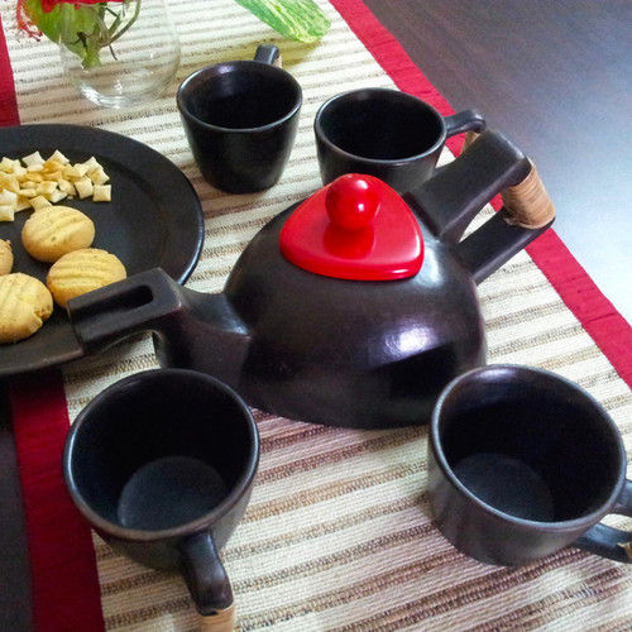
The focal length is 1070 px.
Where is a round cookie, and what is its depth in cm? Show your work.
Location: (82, 273)
Opposite edges: (47, 285), (119, 261)
Span in pixels = √((119 - 47)² + (285 - 261)²) = 76 px
Actual span ≈ 3.9 cm
Depth = focal length · actual span / span in pixels = 1070 · 3.9 / 76 = 54.9 cm
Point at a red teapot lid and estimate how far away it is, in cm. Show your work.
Location: (354, 231)
Opposite edges: (283, 226), (422, 238)
Span in pixels = √((422 - 283)² + (238 - 226)²) = 140 px
Actual span ≈ 6.3 cm
Depth = focal length · actual span / span in pixels = 1070 · 6.3 / 140 = 48.1 cm
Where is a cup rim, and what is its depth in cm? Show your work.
Location: (183, 527)
Opposite edges: (70, 494), (257, 434)
Span in pixels = √((257 - 70)² + (494 - 434)²) = 196 px
Actual span ≈ 7.7 cm
Depth = focal length · actual span / span in pixels = 1070 · 7.7 / 196 = 42.0 cm
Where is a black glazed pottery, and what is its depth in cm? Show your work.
Location: (334, 317)
Opposite edges: (87, 348), (546, 226)
Span in pixels = √((546 - 87)² + (348 - 226)²) = 475 px
Actual span ≈ 21.7 cm
Depth = focal length · actual span / span in pixels = 1070 · 21.7 / 475 = 48.9 cm
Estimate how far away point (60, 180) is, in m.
0.633
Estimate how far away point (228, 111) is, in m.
0.650
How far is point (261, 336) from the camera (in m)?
0.489
